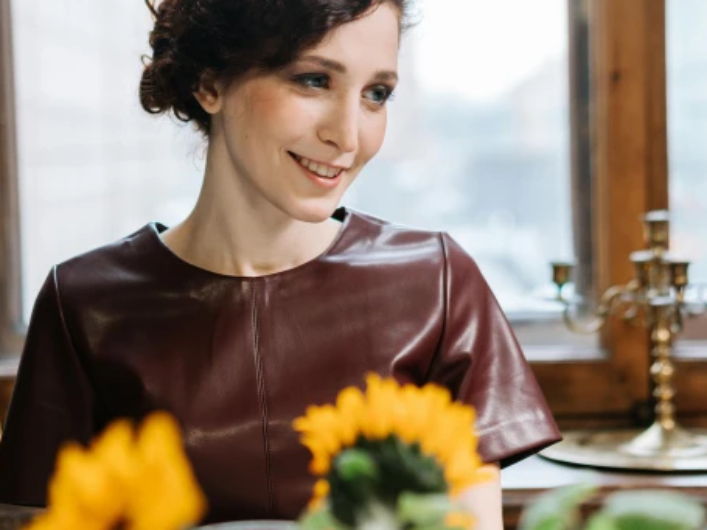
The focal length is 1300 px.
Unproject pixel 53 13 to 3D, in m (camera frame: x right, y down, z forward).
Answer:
(-0.48, -0.41, 2.08)

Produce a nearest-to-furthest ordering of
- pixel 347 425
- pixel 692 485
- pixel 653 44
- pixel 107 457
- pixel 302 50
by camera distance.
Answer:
pixel 107 457 < pixel 347 425 < pixel 302 50 < pixel 692 485 < pixel 653 44

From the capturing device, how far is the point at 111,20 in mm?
2088

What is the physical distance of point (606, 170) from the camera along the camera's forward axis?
6.49ft

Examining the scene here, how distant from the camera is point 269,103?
1347 millimetres

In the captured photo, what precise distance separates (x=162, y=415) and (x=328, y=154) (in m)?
0.33

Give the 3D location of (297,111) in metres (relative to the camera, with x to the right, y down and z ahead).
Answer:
(-0.06, -0.16, 1.34)

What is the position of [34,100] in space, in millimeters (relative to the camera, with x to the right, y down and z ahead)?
(-515, -267, 2081)

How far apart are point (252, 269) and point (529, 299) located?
2.39 feet

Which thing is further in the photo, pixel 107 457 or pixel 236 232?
pixel 236 232

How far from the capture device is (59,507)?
0.46m

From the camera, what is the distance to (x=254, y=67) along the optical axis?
1.36 m

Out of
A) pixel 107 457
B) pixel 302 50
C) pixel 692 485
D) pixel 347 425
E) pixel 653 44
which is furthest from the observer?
pixel 653 44

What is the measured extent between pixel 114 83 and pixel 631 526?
1.68 metres

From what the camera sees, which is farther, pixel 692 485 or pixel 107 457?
pixel 692 485

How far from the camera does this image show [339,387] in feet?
4.71

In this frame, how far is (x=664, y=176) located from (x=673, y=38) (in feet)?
0.80

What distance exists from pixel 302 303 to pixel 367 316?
8 cm

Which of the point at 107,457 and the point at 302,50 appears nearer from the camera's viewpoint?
the point at 107,457

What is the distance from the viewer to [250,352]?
143cm

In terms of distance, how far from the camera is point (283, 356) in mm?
1432

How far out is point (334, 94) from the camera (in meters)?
1.35

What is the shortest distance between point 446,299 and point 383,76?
27 cm
